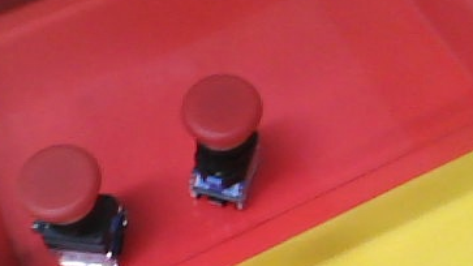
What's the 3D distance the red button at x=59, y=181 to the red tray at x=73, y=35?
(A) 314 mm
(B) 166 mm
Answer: B
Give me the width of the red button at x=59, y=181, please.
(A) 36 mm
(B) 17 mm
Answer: A
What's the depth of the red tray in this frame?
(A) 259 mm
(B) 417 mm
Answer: B
